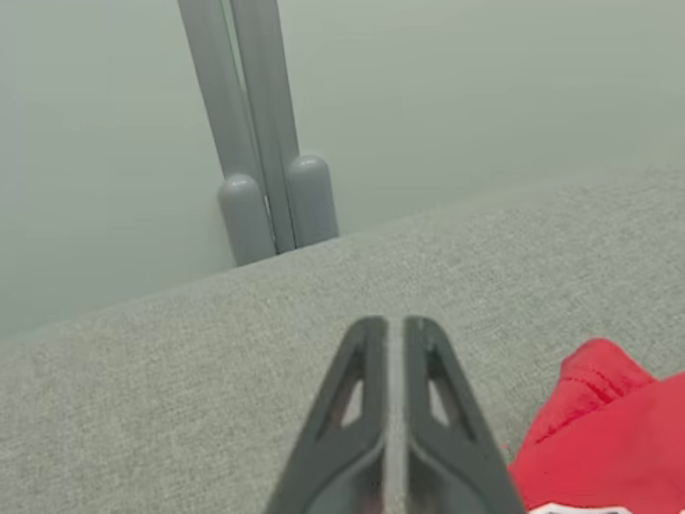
The estimated depth of the grey metal post at x=234, y=106 from the camera is 23 in.
The depth of point x=585, y=14 is 26 in.
Ranking point x=579, y=333 and point x=201, y=208 by depth, the farther comes out as point x=201, y=208.
